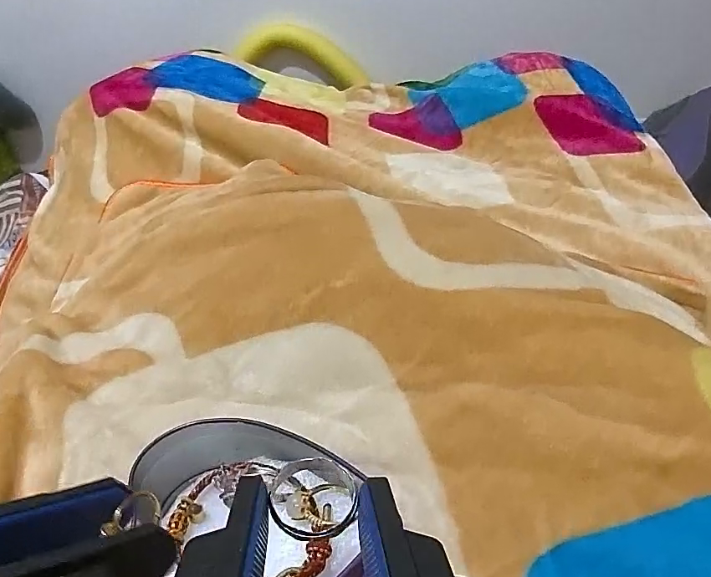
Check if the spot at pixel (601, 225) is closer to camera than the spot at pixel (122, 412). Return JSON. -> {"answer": false}
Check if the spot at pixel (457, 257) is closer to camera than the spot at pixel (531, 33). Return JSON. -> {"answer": true}
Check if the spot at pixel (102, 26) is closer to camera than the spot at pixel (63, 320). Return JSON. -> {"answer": false}
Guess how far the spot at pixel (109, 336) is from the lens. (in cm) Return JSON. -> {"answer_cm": 27.1}
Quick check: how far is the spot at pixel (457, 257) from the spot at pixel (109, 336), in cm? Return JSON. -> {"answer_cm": 19.7}
